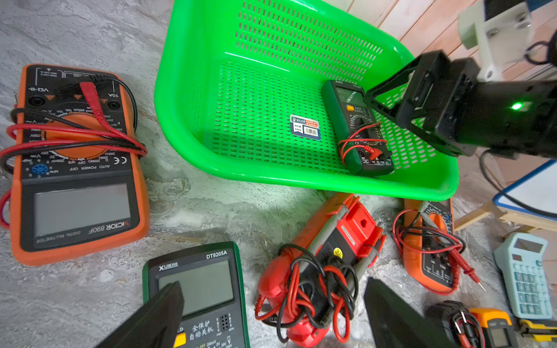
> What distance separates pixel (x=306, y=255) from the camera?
Estimated at 0.185 meters.
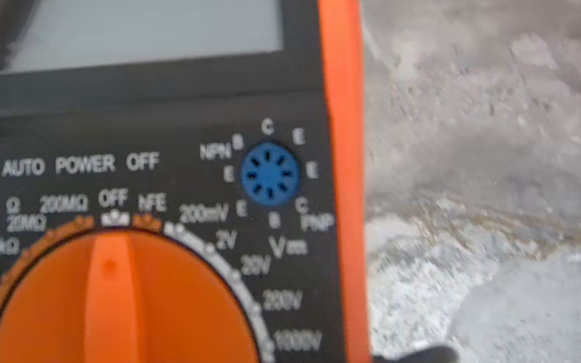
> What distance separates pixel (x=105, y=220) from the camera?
Estimated at 0.073 meters.
